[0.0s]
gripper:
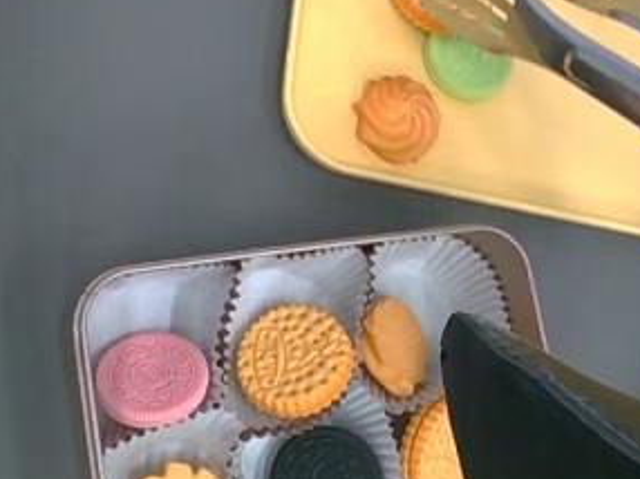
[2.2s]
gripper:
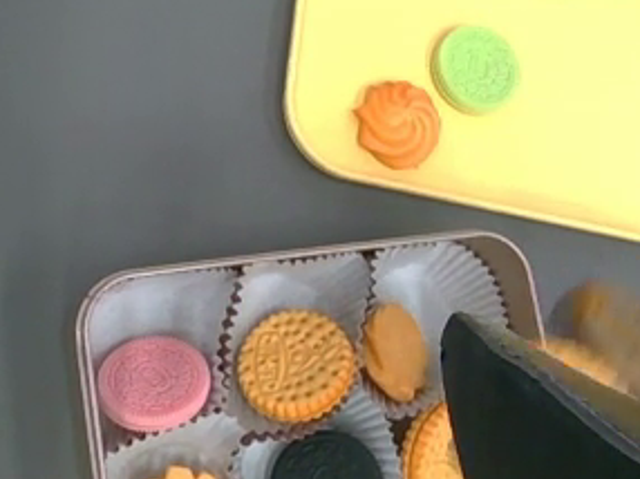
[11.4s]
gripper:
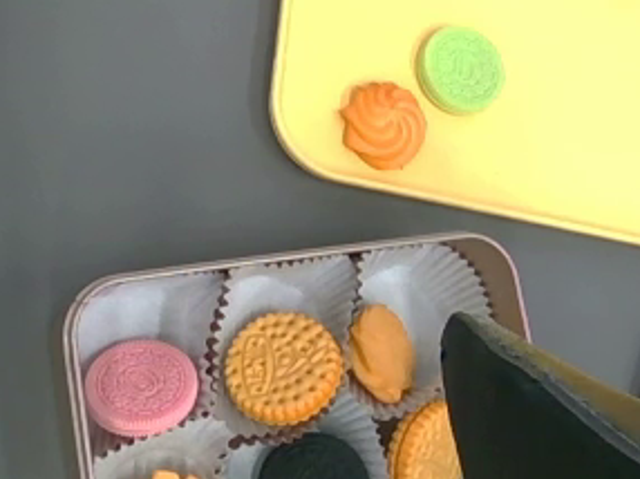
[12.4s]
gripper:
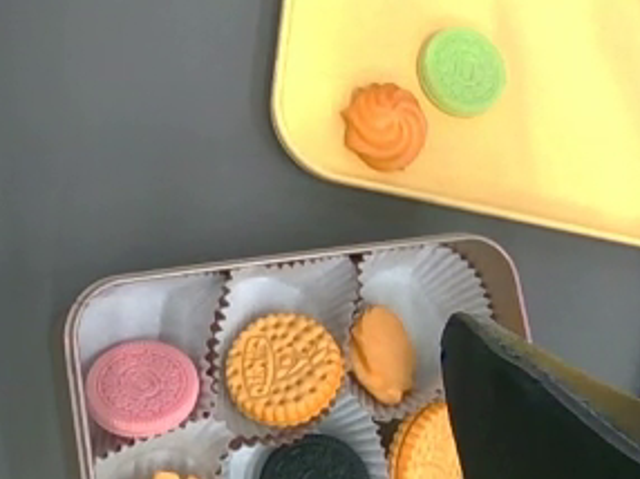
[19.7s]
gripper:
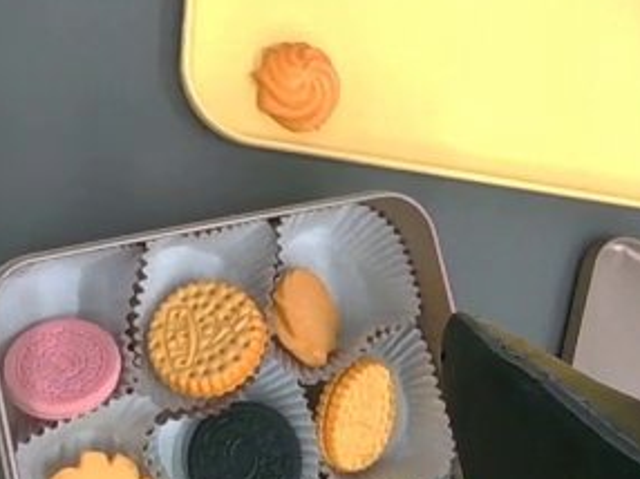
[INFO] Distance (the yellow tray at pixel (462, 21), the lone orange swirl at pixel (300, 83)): 10.9 cm
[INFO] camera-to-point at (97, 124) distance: 36.2 cm
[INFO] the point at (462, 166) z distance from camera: 44.4 cm
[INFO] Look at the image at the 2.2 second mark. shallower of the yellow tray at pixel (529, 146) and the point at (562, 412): the point at (562, 412)
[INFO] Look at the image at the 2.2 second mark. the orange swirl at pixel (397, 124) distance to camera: 40.6 cm
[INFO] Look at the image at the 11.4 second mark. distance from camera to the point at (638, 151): 47.8 cm
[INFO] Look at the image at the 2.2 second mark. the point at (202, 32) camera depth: 39.2 cm
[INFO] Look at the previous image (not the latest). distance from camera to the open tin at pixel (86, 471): 31.1 cm
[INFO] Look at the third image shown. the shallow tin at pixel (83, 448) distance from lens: 31.3 cm
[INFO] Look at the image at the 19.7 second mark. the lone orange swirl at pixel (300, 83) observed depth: 39.5 cm
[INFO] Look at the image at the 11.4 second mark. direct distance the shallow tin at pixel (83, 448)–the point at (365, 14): 24.2 cm
